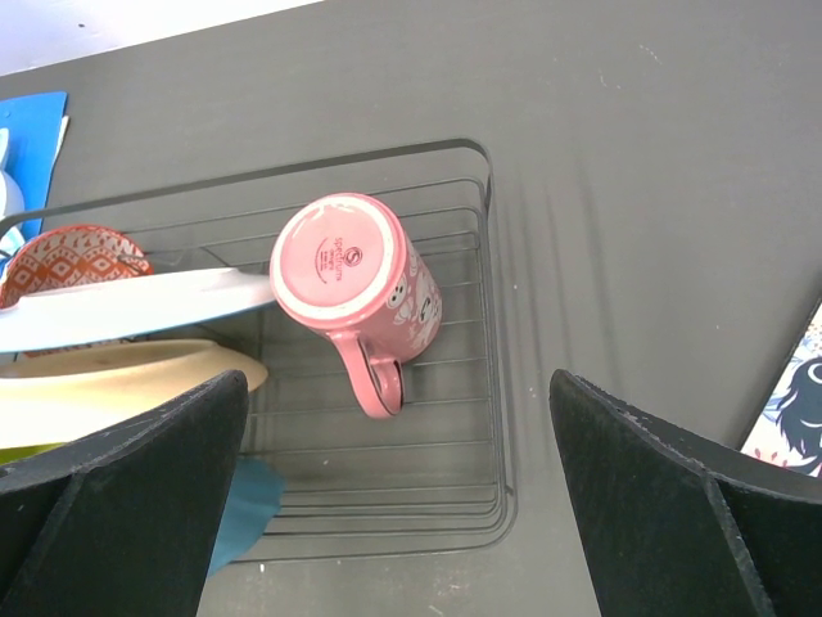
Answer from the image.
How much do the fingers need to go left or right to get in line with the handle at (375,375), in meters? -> 0.019 to the left
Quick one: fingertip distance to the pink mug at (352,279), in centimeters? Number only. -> 14.7
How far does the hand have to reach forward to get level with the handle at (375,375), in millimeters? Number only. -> 98
